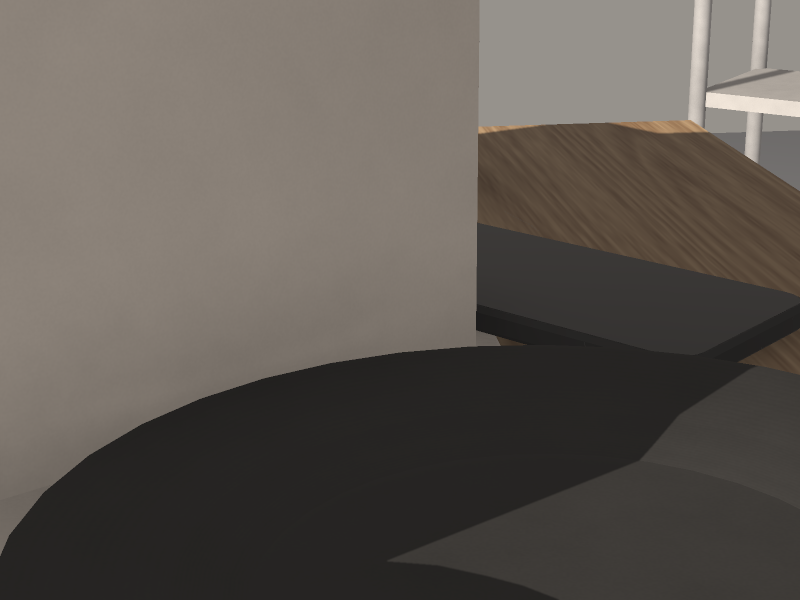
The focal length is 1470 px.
| larger camera distance the surface at (616, 556) or the surface at (414, 307) | surface at (414, 307) |
| the surface at (204, 102) z distance from camera (meters) | 0.345 |
| the surface at (58, 560) z-depth (meters) | 0.283 |
| distance camera to the surface at (778, 322) (meters) | 0.428 |
| the surface at (412, 30) depth from viewpoint (meters) | 0.379 |
| range to the surface at (28, 123) (meters) | 0.318 |
| spatial distance the surface at (204, 102) to the surface at (616, 556) (meters) | 0.141 |
